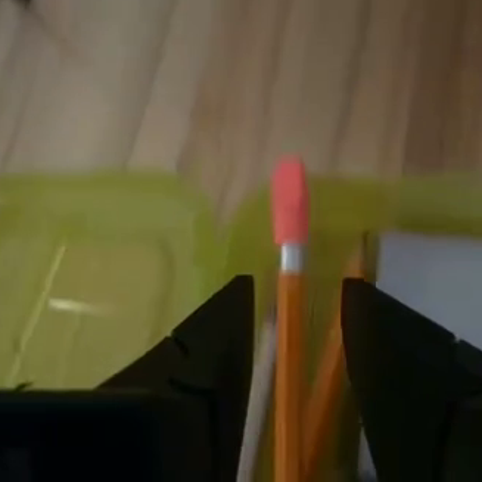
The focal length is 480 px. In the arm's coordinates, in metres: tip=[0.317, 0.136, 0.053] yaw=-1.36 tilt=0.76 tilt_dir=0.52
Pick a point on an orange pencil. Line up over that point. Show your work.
Orange pencil: pixel (327, 381)
Spot straight below the gripper: (342, 337)
Offset right in the image ≈ -0.004 m
Offset up in the image ≈ -0.014 m
Image right, in the arm's axes = (cos(yaw), sin(yaw)) = (cos(-1.36), sin(-1.36)) = (0.209, -0.978)
Image up, in the arm's axes = (-sin(yaw), cos(yaw)) = (0.978, 0.209)
Move = offset right × image right + offset up × image up = -0.004 × (0.209, -0.978) + (-0.014) × (0.978, 0.209) = (-0.015, 0.001) m
Goal = tip + move = (0.317, 0.136) + (-0.015, 0.001) = (0.302, 0.137) m
Length of the move = √((-0.015)² + 0.001²) = 0.015 m
Lined up before moving (within 0.02 m)? 0.015 < 0.02, so yes
